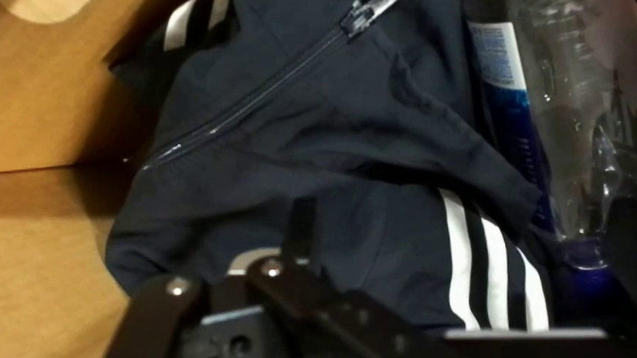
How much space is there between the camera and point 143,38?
291 millimetres

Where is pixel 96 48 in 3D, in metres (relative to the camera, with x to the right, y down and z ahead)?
(-0.110, -0.065, 0.274)

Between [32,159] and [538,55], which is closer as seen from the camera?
[538,55]

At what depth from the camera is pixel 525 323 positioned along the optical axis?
0.243m

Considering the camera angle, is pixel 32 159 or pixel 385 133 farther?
pixel 32 159

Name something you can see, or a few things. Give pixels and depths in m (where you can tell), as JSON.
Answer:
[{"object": "navy cloth garment", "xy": [349, 138], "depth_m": 0.244}, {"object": "clear plastic bottle", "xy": [569, 95]}]

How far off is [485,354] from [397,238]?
15.5cm

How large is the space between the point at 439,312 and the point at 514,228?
54 mm

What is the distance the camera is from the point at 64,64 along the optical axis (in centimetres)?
26.8

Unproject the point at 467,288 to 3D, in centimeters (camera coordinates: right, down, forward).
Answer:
(7.0, 5.1, 24.3)

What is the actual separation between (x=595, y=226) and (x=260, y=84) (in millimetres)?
167

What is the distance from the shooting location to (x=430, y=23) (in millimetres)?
252

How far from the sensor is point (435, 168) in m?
0.236

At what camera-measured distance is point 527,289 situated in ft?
0.808

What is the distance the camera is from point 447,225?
24.8cm

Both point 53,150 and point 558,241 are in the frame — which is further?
point 53,150

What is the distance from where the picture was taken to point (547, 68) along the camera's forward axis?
0.217m

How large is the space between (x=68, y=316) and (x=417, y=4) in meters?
0.223
